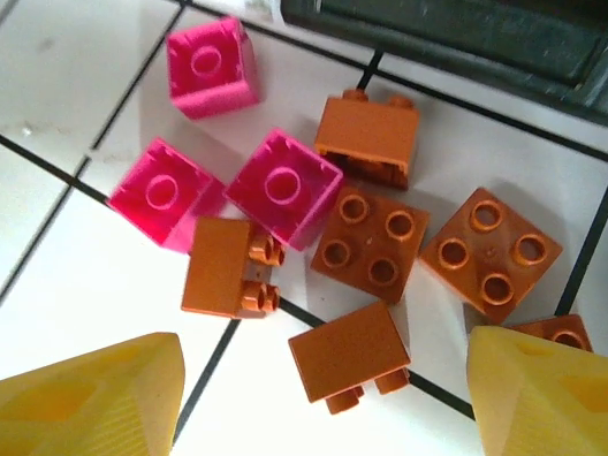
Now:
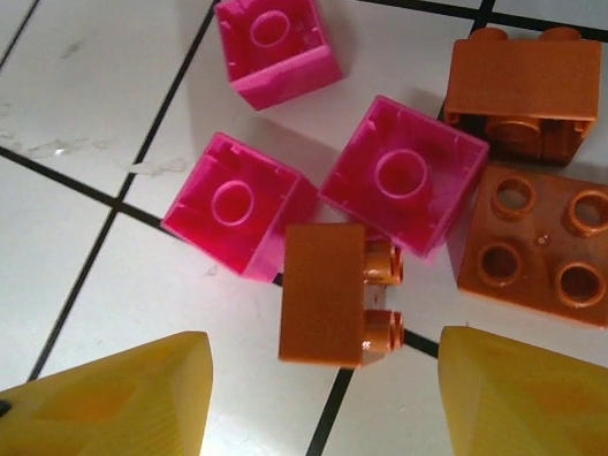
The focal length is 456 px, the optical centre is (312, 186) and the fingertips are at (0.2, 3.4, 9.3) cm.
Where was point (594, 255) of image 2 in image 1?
[397, 253]
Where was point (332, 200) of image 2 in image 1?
[232, 199]
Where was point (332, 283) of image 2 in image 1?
[222, 259]
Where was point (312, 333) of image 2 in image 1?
[206, 292]
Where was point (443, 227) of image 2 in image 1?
[304, 226]
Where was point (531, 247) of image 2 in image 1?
[361, 245]
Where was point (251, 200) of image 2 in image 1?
[176, 192]
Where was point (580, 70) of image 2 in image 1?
[403, 131]
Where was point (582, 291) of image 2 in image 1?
[383, 276]
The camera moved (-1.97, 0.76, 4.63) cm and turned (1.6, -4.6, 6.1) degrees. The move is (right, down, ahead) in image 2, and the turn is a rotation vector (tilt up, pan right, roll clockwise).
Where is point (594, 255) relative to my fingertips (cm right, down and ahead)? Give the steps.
In image 1: (397, 253)
Lens distortion: small
Without the rotation = (397, 253) rotated by (-1.6, 4.6, -6.1) degrees = (443, 256)
Shift in x = 443 - 594 = -151 px
Pixels from centre = 443 - 312 = 131 px
Depth = (focal length · move right - pixels from centre · move ahead) / shift = (456 · (-1.97) - 131 · 4.63) / (-151) = (-898.32 - 606.53) / (-151) = -1504.85 / (-151) = 10.0 cm
Right of the camera = (x - centre x) · depth / focal length = (594 - 312) · 10.0 / 456 = 6.2 cm
Down from the camera = (y - centre y) · depth / focal length = (255 - 186) · 10.0 / 456 = 1.5 cm
Offset = (right, down, depth) - fingertips = (6.2, 1.5, 10.0) - (0.2, 3.4, 9.3) = (6.0, -1.9, 0.7) cm
Is that point where the fingertips would close? no
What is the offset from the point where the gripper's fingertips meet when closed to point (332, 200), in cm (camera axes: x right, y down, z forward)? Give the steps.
In image 1: (232, 199)
Lens distortion: small
Without the rotation = (232, 199) rotated by (-1.6, 4.6, -6.1) degrees = (272, 218)
Shift in x = 272 - 332 = -60 px
Pixels from centre = 272 - 312 = -40 px
Depth = (focal length · move right - pixels from centre · move ahead) / shift = (456 · (-1.97) - (-40) · 4.63) / (-60) = (-898.32 - (-185.2)) / (-60) = -713.12 / (-60) = 11.9 cm
Right of the camera = (x - centre x) · depth / focal length = (332 - 312) · 11.9 / 456 = 0.5 cm
Down from the camera = (y - centre y) · depth / focal length = (200 - 186) · 11.9 / 456 = 0.4 cm
Offset = (right, down, depth) - fingertips = (0.5, 0.4, 11.9) - (0.2, 3.4, 9.3) = (0.3, -3.0, 2.6) cm
Is that point where the fingertips would close? no
